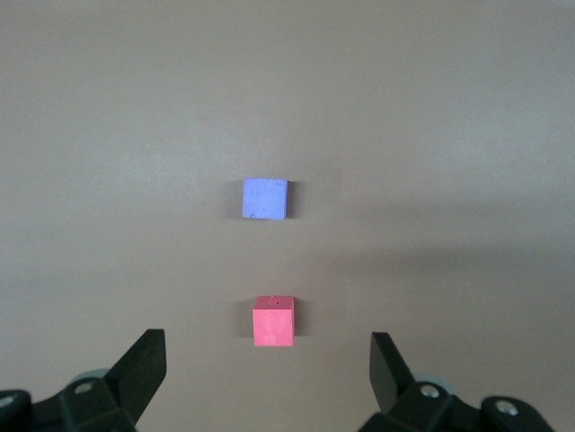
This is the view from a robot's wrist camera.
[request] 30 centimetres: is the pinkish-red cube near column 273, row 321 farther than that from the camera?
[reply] yes
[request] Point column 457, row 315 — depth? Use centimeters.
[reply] 57.4 centimetres
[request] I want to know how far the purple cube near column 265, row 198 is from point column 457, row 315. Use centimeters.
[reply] 37.2 centimetres
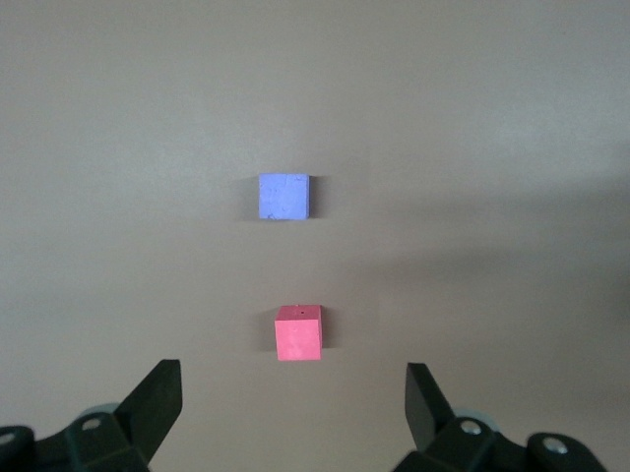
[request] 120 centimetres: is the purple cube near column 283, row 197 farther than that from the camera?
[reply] no
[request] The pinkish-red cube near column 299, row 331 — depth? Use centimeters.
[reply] 52.0 centimetres
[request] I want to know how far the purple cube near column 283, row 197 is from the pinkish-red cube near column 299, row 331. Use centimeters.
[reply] 18.4 centimetres
